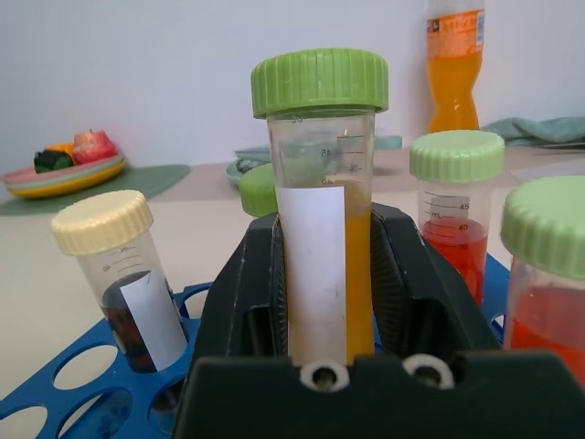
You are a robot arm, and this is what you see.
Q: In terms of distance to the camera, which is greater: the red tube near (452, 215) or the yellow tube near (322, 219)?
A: The red tube
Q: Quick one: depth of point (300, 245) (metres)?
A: 0.089 metres
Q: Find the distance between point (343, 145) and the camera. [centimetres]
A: 8.4 centimetres
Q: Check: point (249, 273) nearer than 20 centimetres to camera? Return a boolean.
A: True
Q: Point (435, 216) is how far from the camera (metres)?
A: 0.151 metres
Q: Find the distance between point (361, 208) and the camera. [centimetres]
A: 9.0 centimetres
